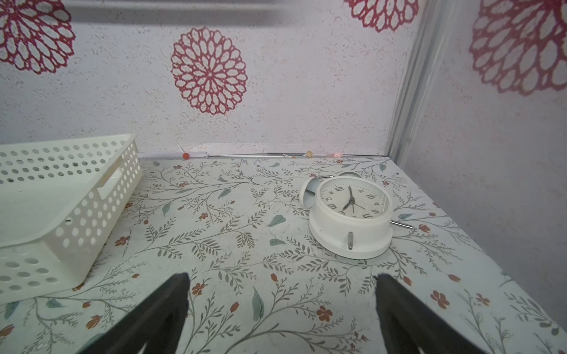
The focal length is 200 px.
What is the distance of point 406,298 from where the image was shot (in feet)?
0.255

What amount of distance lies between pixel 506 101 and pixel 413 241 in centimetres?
20.9

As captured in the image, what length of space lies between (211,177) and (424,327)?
0.395m

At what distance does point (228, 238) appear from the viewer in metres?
0.280

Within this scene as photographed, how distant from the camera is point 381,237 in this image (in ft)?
0.814

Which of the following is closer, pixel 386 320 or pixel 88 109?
pixel 386 320

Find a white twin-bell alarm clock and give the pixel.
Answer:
(351, 214)

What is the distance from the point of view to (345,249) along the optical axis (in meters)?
0.246

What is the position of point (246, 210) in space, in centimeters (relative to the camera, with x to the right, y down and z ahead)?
(-5.7, 5.7, 32.9)

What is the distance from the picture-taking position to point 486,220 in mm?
290

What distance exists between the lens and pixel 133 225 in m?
0.301

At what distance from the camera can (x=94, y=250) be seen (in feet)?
0.814

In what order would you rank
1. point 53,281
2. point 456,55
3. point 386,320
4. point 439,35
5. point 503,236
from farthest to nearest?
point 439,35 > point 456,55 > point 503,236 > point 53,281 > point 386,320

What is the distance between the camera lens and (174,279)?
0.089 metres

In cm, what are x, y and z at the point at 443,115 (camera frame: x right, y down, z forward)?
(28.7, -9.5, 34.9)

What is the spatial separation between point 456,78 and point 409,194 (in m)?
0.192

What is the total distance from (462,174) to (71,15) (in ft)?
2.524

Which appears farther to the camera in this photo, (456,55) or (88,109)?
(88,109)
